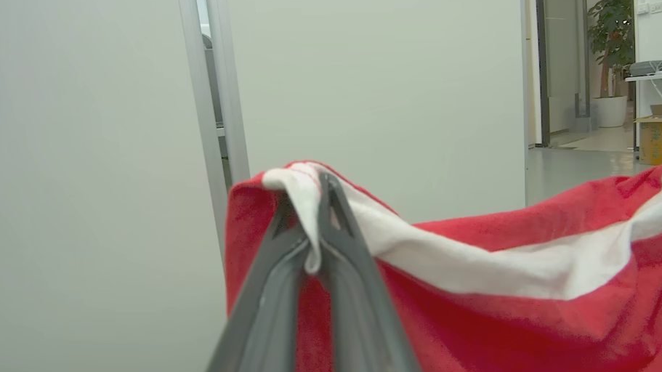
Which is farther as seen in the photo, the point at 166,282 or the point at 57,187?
the point at 166,282

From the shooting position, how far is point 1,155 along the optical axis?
1.582 ft

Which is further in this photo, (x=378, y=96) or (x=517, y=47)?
(x=517, y=47)

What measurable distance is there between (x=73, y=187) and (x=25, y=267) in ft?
0.466

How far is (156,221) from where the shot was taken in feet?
2.035

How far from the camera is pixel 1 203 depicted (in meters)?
0.491

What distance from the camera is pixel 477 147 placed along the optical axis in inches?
42.52

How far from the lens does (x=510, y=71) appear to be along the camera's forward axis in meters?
1.122

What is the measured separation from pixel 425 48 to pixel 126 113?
73.3 centimetres

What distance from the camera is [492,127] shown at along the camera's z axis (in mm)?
1107

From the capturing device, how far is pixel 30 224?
515 millimetres

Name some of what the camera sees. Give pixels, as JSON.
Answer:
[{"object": "garment", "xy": [562, 337]}]

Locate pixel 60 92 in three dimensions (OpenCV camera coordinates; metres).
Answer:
(-0.430, -0.148, 0.515)

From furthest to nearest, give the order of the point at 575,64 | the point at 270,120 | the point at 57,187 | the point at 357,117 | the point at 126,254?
the point at 575,64
the point at 357,117
the point at 270,120
the point at 126,254
the point at 57,187

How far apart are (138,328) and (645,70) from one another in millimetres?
3886

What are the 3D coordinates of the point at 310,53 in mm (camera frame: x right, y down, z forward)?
(-43, -288, 750)

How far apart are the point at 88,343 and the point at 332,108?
651 mm

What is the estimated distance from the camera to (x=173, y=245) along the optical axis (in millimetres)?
641
